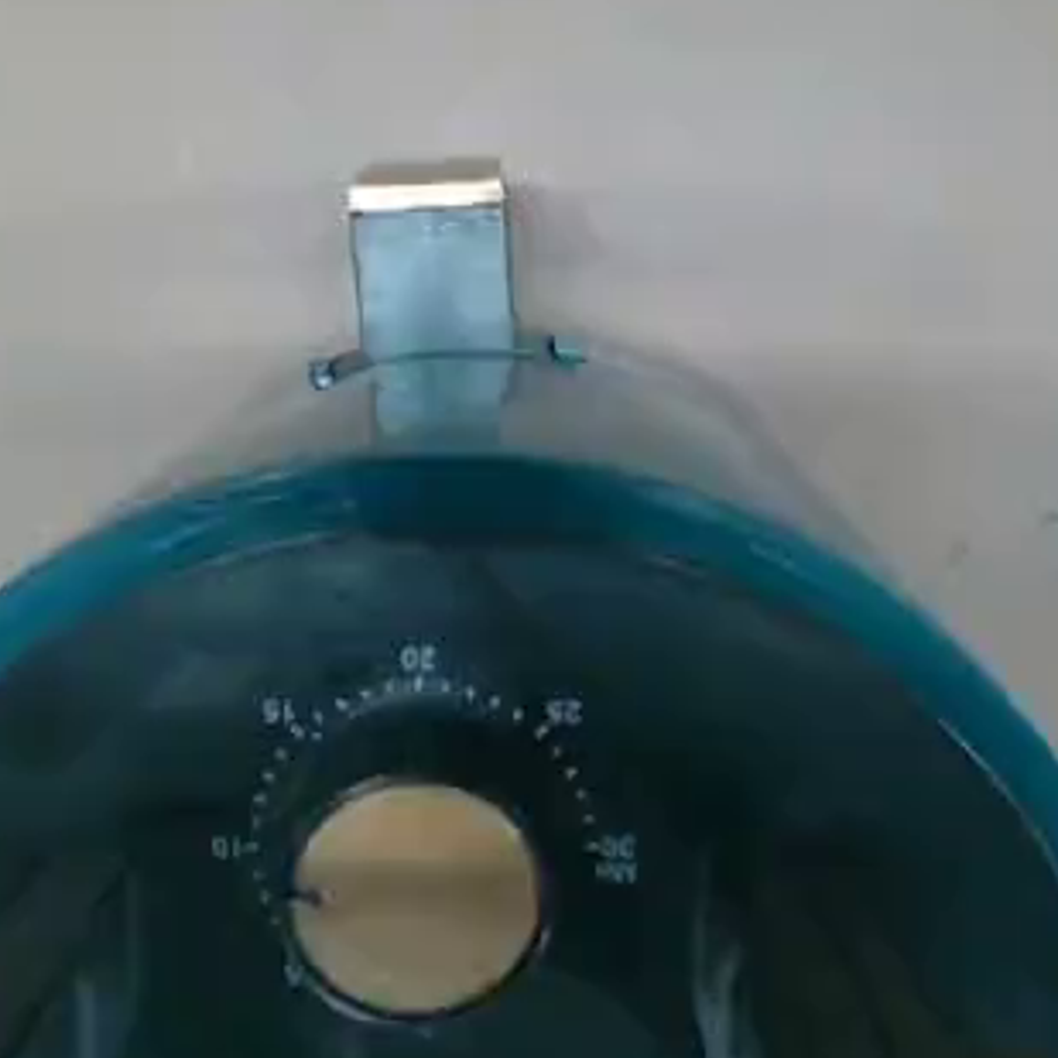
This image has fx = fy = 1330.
Q1. Planning a pinch grasp on the small tan knob: how wide is it in cm?
A1. Probably around 3.0 centimeters.

Q2. Can you tell how far the handle is from the camera in cm?
A2. 29.5 centimeters, roughly.

Q3. The handle at (429, 268) to the small tan knob at (405, 898), how far in cm?
A3. Roughly 16.5 centimeters in a straight line.

Q4. Checking: how far is the small tan knob from my camera right now in cm?
A4. It's about 16.0 centimeters away.

